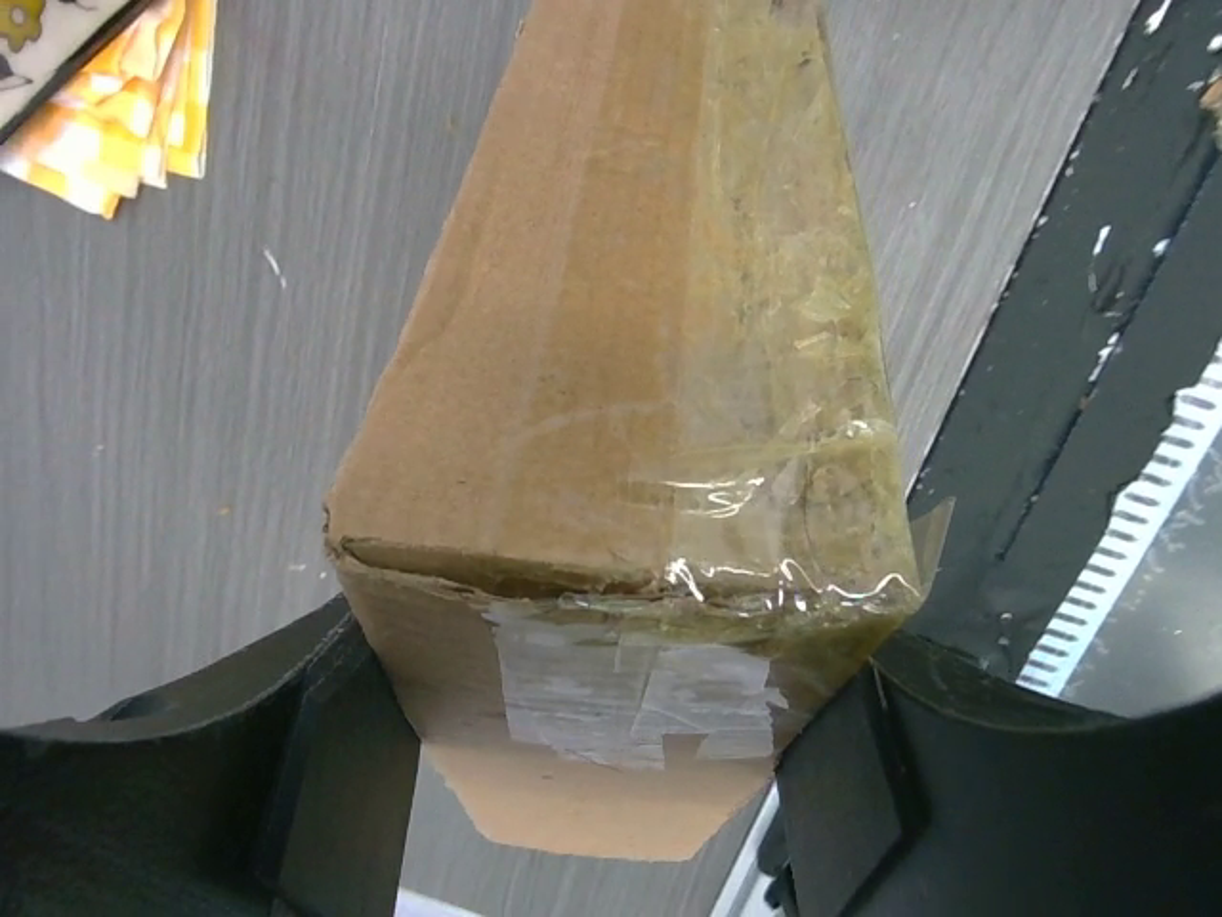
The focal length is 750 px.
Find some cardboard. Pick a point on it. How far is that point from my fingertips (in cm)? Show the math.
Where the fingertips would meet: pixel (595, 554), depth ≈ 14.9 cm
Cardboard: pixel (621, 545), depth ≈ 7.4 cm
Ahead = object depth − fingertip depth = 7.4 − 14.9 = -7.5 cm
Right of the fingertips ≈ 0.4 cm
Down from the fingertips ≈ -1.0 cm
Straight-line distance = √(ahead² + right² + down²) = √((-7.5)² + 0.4² + (-1.0)²) = 7.6 cm
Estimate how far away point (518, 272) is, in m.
0.094
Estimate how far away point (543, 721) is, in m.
0.105
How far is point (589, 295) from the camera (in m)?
0.092
